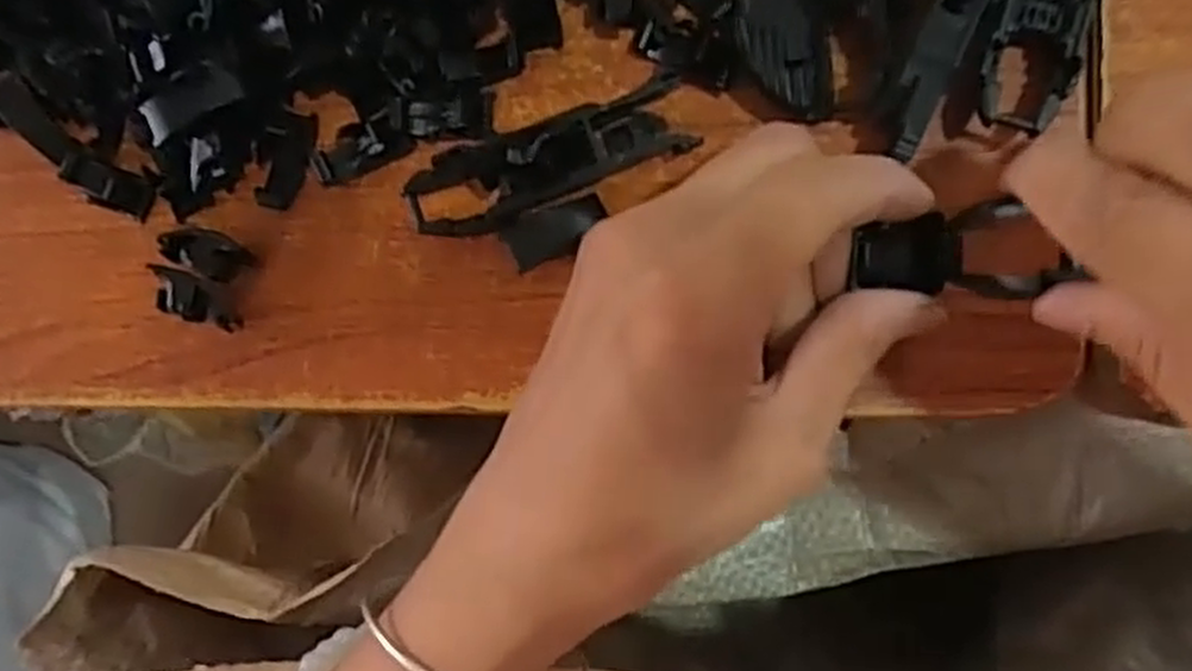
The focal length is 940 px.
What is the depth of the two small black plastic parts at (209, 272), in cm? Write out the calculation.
Endpoints: (156, 238), (258, 263)
Real size: about 2.8 cm
Size in the image = sqrt((258 - 156)^2 + (263 - 238)^2) = 105 px
Depth = focal length * real size / size in the image = 940 * 2.8 / 105 = 25.1 cm
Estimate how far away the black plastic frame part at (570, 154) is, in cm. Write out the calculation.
Endpoints: (403, 188), (678, 85)
Real size: about 7.2 cm
Size in the image = sqrt((678 - 403)^2 + (188 - 85)^2) = 294 px
Depth = focal length * real size / size in the image = 940 * 7.2 / 294 = 23.0 cm
